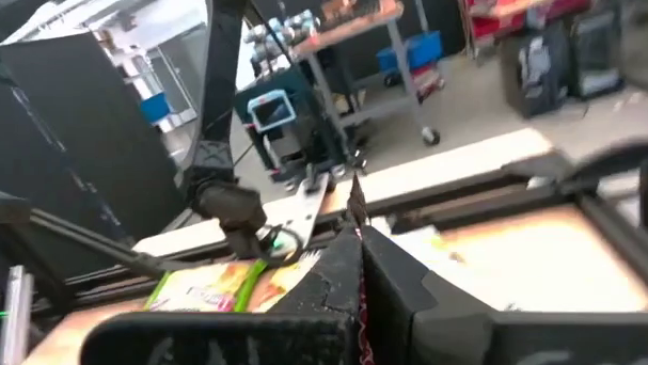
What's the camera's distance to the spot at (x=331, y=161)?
about 266.5cm
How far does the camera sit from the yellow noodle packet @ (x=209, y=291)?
about 38.8cm
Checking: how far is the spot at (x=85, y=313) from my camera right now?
about 53.2cm
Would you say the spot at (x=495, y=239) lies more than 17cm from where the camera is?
yes
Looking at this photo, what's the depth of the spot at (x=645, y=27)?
about 283.4cm
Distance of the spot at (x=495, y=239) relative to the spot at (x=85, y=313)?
about 59.5cm
